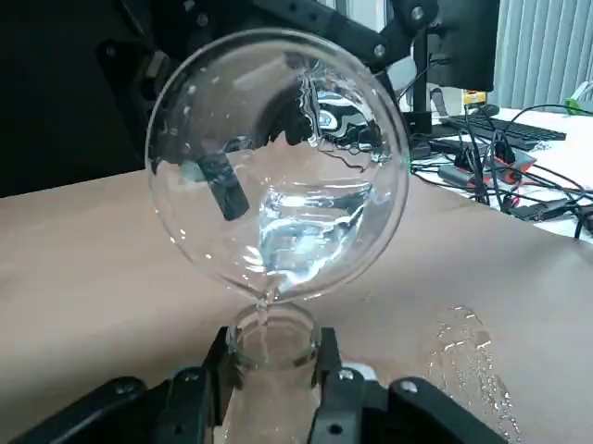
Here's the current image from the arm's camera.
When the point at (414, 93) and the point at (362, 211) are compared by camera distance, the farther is the point at (414, 93).
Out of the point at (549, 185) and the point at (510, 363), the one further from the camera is the point at (549, 185).
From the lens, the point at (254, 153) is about eighteen centimetres away.
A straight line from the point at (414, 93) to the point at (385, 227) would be one hundred eleven centimetres long.
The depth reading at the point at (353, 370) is twelve centimetres.
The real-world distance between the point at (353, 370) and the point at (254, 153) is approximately eleven centimetres.
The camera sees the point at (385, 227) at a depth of eighteen centimetres.
